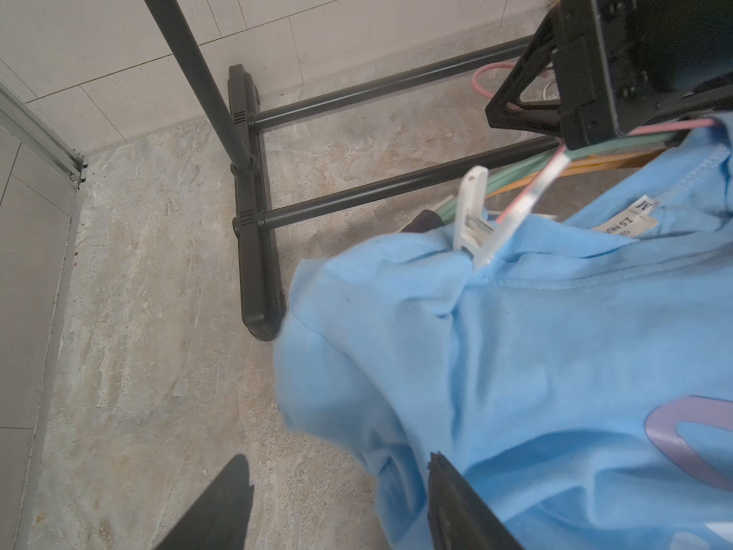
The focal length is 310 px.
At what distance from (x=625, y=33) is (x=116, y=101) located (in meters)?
0.576

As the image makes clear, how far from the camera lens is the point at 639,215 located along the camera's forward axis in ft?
0.667

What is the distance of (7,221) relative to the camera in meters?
0.322

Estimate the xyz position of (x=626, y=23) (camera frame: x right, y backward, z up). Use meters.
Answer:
(0.126, -0.167, 0.115)

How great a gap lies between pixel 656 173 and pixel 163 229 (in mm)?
459

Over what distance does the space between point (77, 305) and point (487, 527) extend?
1.473 feet

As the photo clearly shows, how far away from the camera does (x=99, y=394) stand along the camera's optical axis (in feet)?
0.926

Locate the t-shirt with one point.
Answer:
(579, 357)

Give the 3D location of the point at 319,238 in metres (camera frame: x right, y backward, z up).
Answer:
(-0.055, -0.345, 0.037)

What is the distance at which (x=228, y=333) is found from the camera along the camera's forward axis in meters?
0.302

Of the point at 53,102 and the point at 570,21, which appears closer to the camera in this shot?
the point at 570,21

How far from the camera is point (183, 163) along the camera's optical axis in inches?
16.15

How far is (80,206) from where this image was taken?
0.397 metres

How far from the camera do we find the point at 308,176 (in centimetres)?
38.4

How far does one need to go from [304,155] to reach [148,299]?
24.8 centimetres

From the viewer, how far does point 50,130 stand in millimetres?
401

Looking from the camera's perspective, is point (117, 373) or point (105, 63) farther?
point (105, 63)

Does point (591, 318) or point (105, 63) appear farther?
point (105, 63)
